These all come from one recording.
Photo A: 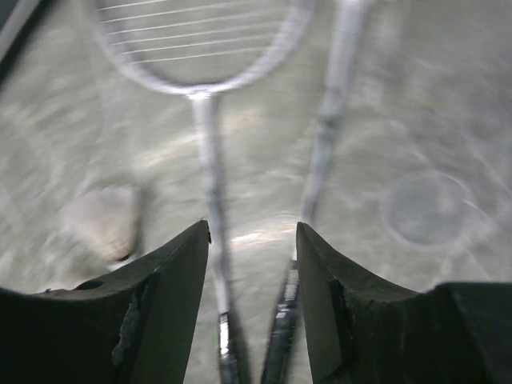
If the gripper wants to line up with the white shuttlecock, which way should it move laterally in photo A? left
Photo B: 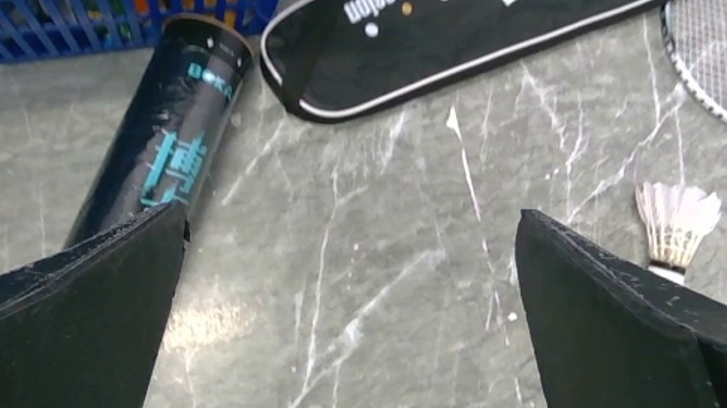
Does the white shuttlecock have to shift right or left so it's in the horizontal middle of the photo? left
